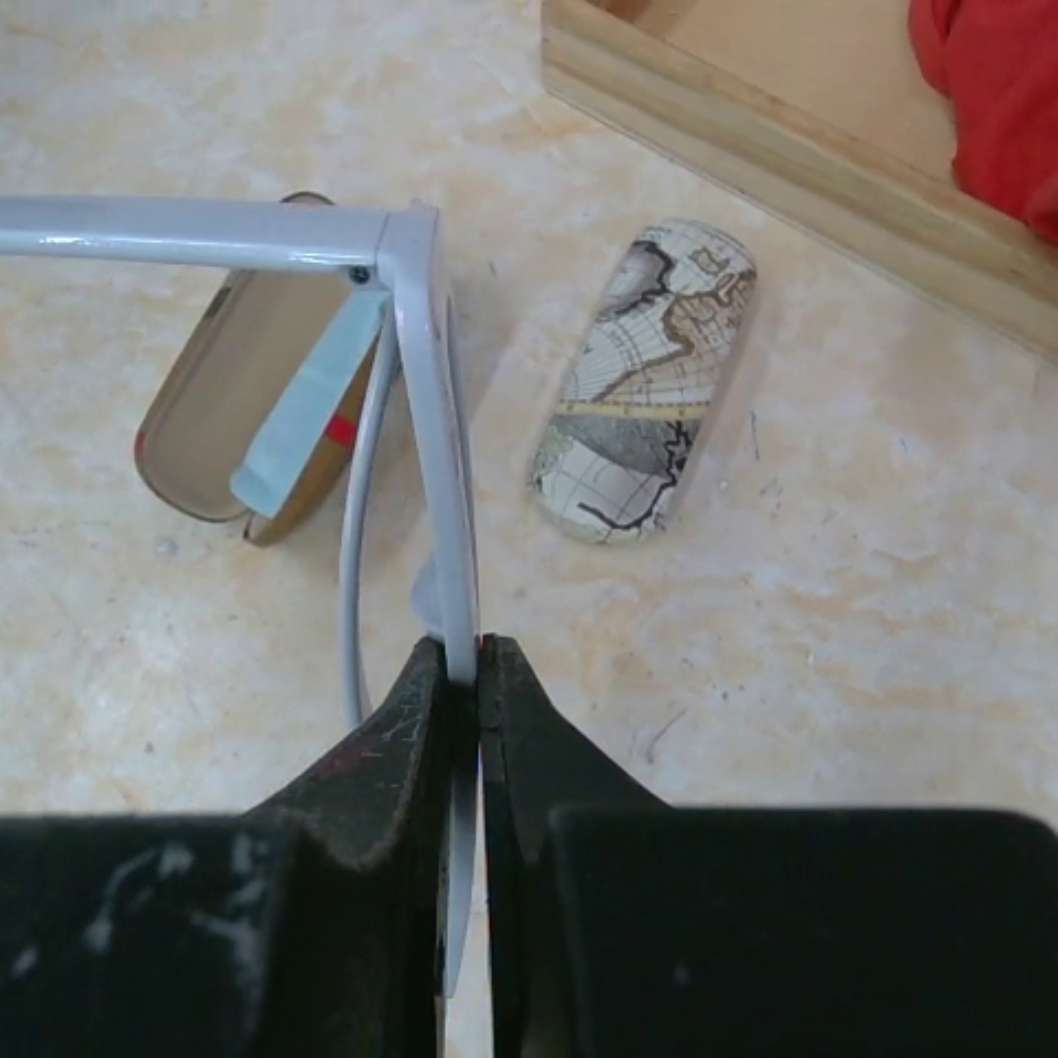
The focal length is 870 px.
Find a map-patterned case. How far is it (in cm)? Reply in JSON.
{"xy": [653, 364], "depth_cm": 36.3}
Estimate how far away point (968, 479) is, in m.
0.38
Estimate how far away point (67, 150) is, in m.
0.47
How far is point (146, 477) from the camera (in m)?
0.35
